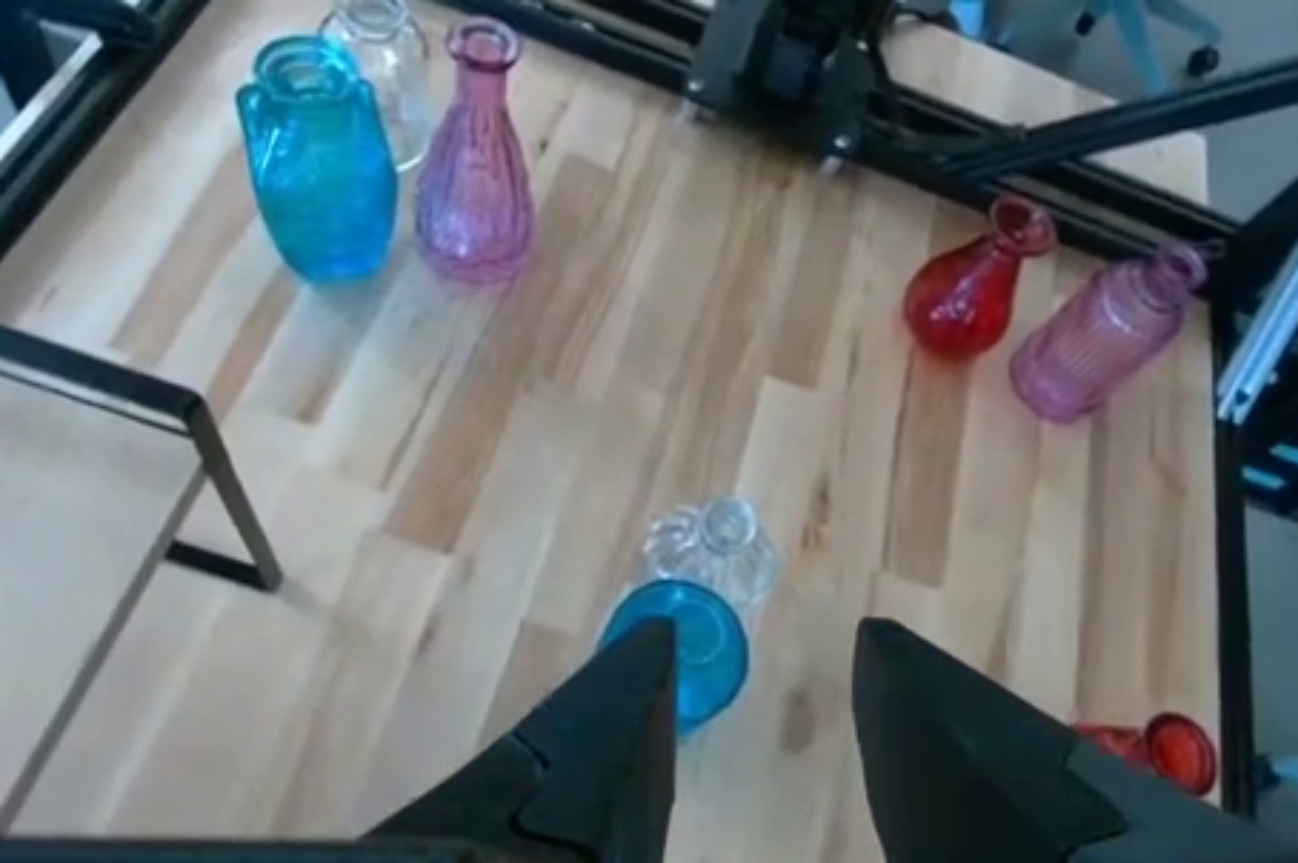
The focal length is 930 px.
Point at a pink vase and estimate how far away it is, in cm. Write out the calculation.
Location: (476, 210)
Edge pixels: (430, 150), (521, 150)
Size in pixels = 521 − 430 = 91 px
Physical size ≈ 4.8 cm
Depth = focal length × physical size / size in pixels = 930 × 4.8 / 91 = 49.1 cm
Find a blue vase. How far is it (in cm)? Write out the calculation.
Location: (318, 150)
Edge pixels: (289, 37), (349, 275)
Size in pixels = √((349 − 289)² + (275 − 37)²) = 245 px
Physical size ≈ 12.0 cm
Depth = focal length × physical size / size in pixels = 930 × 12.0 / 245 = 45.6 cm
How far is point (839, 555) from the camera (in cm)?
53.0
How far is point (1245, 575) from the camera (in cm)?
59.5
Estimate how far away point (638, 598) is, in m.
0.403
